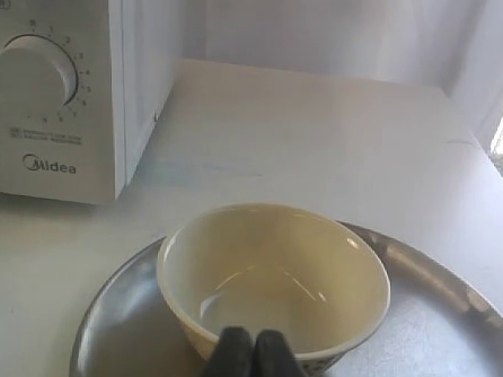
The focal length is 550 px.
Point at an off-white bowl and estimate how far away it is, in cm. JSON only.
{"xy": [257, 268], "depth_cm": 37.5}
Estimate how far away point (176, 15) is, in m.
0.580
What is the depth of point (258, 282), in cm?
37.3
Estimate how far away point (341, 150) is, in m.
0.573
